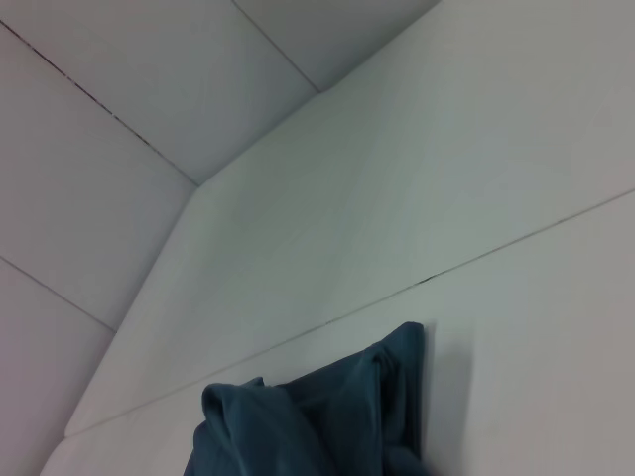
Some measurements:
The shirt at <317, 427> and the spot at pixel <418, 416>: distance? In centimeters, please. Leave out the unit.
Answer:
7.5
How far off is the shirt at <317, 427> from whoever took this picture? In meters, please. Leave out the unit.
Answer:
0.426
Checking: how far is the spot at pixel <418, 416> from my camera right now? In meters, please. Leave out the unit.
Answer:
0.393
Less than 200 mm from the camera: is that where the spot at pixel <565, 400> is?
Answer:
No.
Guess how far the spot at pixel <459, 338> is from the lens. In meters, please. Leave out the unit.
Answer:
0.411
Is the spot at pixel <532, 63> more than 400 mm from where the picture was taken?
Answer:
Yes.
